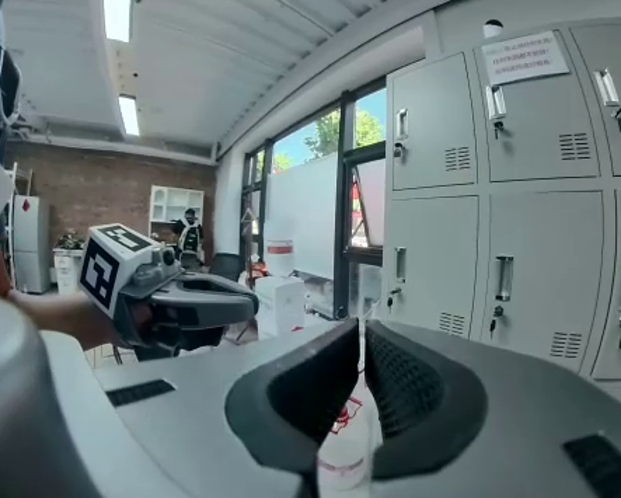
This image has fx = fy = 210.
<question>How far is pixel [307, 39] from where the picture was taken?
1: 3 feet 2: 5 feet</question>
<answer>2</answer>
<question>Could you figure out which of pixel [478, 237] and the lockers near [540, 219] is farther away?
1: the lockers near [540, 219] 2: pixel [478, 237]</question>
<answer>2</answer>
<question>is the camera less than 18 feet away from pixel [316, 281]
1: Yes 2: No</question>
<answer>1</answer>
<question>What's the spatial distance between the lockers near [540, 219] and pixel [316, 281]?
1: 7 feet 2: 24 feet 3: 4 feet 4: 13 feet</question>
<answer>1</answer>
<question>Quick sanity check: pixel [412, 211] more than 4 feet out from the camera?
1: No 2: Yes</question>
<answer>1</answer>
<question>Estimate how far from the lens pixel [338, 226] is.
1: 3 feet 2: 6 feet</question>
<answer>2</answer>
